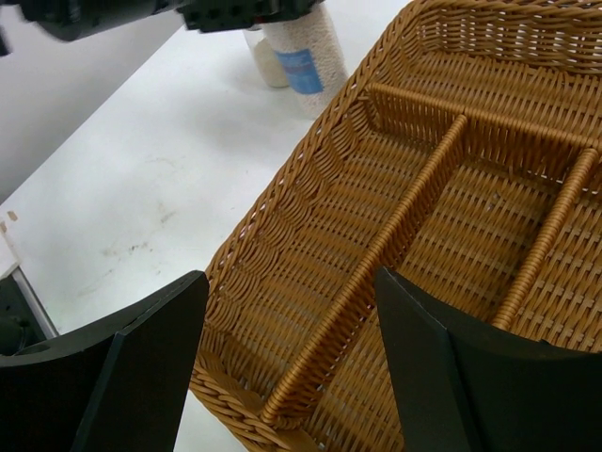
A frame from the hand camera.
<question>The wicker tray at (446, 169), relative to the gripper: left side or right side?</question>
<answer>right</answer>
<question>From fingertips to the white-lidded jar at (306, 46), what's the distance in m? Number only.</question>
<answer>0.248</answer>
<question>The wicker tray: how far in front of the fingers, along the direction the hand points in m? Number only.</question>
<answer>0.135</answer>
